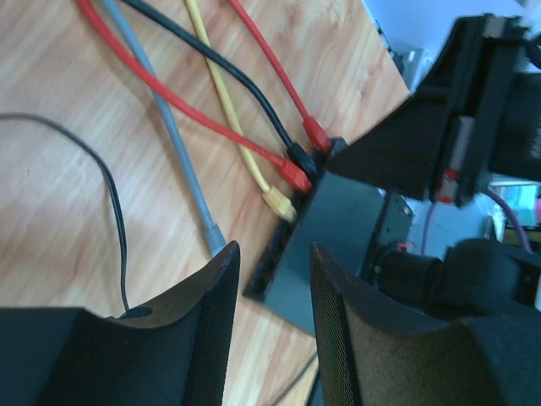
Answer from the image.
the point at (85, 237) to the point at (221, 177) straight line (inches): 4
the point at (85, 237) distance to camera (inches): 7
the point at (80, 270)–the point at (377, 314) distance (inches): 6
